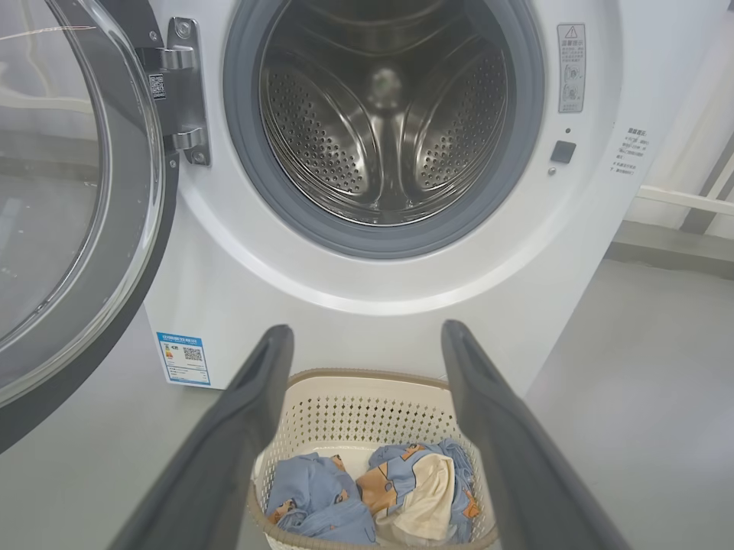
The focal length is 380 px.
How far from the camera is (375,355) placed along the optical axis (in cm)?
54.9

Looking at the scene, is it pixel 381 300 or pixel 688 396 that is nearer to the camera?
pixel 381 300

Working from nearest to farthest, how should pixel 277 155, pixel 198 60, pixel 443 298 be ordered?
1. pixel 198 60
2. pixel 277 155
3. pixel 443 298

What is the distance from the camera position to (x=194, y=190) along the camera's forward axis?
42.5 centimetres

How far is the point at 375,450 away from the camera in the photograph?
57.3cm

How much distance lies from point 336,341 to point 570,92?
0.40 meters

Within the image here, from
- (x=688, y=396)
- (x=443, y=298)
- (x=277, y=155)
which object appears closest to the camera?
(x=277, y=155)

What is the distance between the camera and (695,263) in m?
1.17

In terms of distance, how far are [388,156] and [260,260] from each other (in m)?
0.30

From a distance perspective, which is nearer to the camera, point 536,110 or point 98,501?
point 536,110

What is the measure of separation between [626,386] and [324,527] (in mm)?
657

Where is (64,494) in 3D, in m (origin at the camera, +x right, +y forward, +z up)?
(-0.377, 0.474, -0.275)

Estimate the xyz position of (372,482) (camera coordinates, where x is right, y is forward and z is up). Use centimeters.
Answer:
(0.7, 50.7, -27.3)

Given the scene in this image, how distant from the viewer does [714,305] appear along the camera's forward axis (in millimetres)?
1040

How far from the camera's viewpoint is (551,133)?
380 millimetres

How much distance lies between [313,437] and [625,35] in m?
0.59

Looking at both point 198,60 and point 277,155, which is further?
point 277,155

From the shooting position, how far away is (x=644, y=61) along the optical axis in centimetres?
32.4

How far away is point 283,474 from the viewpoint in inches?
17.83

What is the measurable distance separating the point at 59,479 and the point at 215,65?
0.54 metres

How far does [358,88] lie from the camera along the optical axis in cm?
62.0

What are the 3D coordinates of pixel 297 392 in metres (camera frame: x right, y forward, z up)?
(-0.093, 0.512, -0.155)

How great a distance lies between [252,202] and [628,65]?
395 millimetres
